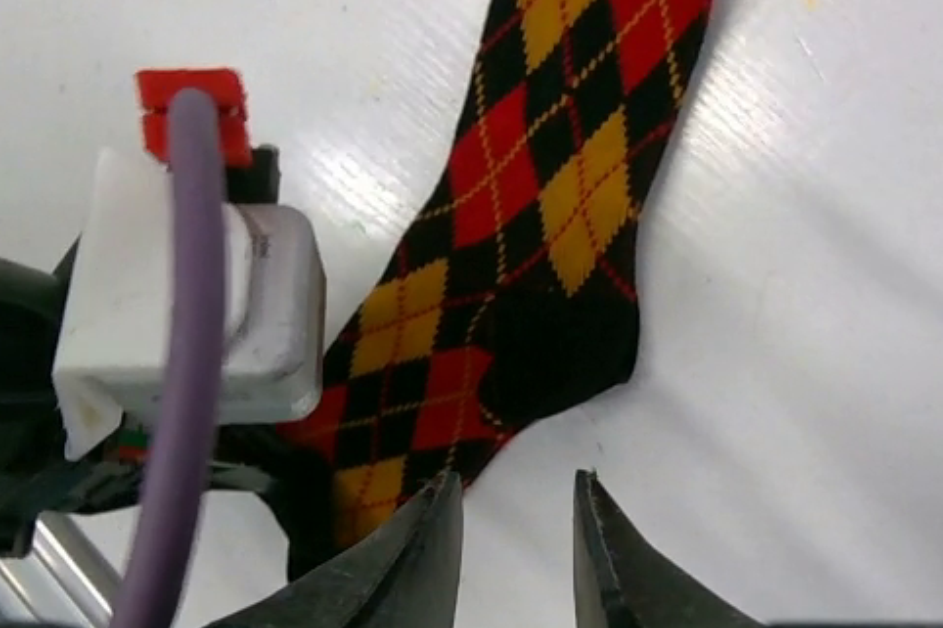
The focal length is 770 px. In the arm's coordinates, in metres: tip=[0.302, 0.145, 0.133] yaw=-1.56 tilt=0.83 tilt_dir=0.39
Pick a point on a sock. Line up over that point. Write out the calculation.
Sock: at (497, 323)
Where the gripper would land: (664, 413)
Error right in the picture ≈ -0.061 m
Error up in the picture ≈ 0.030 m
Picture right, in the arm's axes = (cos(yaw), sin(yaw)) = (cos(-1.56), sin(-1.56)) = (0.011, -1.000)
Picture up, in the arm's axes = (-sin(yaw), cos(yaw)) = (1.000, 0.011)
Move = error right × picture right + error up × picture up = -0.061 × (0.011, -1.000) + 0.030 × (1.000, 0.011) = (0.029, 0.061) m
New position = tip + move = (0.302, 0.145) + (0.029, 0.061) = (0.331, 0.206) m
Distance to move = √(0.029² + 0.061²) = 0.068 m
Already lined up (within 0.02 m)? 0.068 ≥ 0.02, so no
